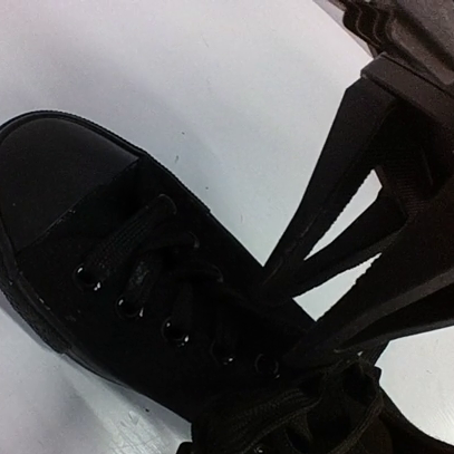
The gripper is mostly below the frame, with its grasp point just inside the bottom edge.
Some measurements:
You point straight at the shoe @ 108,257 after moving 32 mm left and 38 mm up.
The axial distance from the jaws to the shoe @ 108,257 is 43 mm.
